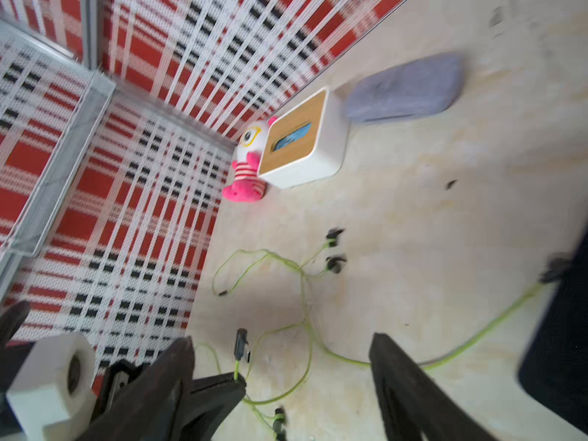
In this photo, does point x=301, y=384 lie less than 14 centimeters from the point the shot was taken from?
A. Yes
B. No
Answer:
B
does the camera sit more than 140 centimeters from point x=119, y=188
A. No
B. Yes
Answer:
A
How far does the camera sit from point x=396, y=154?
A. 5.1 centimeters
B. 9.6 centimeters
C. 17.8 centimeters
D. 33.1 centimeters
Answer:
D
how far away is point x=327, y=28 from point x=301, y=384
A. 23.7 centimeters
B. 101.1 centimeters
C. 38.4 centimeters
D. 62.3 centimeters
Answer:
D
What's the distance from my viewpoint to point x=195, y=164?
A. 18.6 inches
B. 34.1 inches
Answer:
B
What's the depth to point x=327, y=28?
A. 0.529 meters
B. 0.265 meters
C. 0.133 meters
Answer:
A
